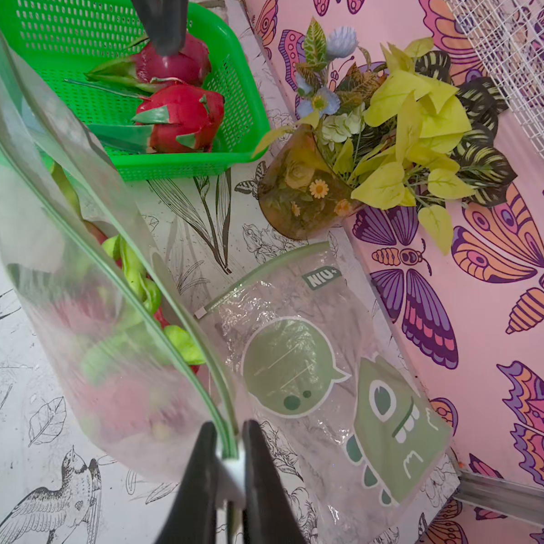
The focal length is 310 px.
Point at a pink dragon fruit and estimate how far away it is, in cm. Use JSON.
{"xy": [143, 71], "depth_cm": 45.8}
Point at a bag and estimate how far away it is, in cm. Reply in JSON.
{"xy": [290, 332], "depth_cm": 37.8}
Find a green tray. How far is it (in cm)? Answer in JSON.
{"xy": [65, 33], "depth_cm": 44.1}
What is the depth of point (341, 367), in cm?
36.7
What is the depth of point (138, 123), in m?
0.42
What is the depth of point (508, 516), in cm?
49.1
